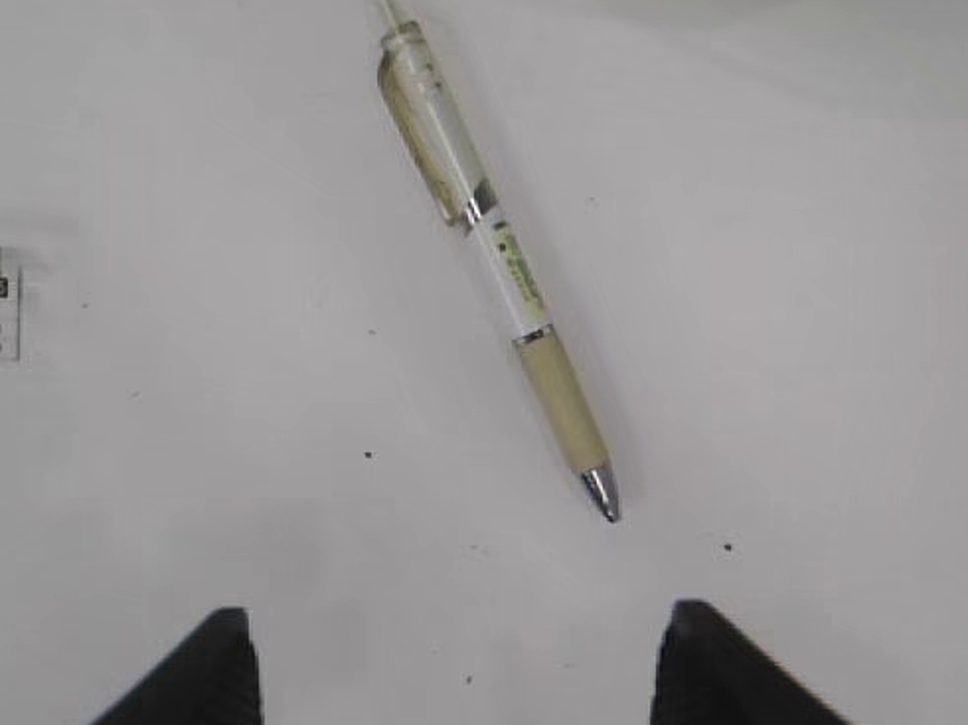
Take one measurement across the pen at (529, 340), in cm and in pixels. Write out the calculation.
Real span ≈ 13.8 cm
Opposite edges: (387, 32), (613, 520)
Apparent span = √((613 − 387)² + (520 − 32)²) = 538 px
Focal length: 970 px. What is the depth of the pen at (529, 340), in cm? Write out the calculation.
Distance = focal length × real span ÷ apparent span = 970 × 13.8 ÷ 538 = 24.9 cm
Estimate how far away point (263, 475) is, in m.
0.264
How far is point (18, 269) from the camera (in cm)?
24.9
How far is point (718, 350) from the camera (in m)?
0.262
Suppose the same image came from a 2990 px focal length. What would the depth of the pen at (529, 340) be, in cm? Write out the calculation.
Distance = focal length × real span ÷ apparent span = 2990 × 13.8 ÷ 538 = 76.7 cm
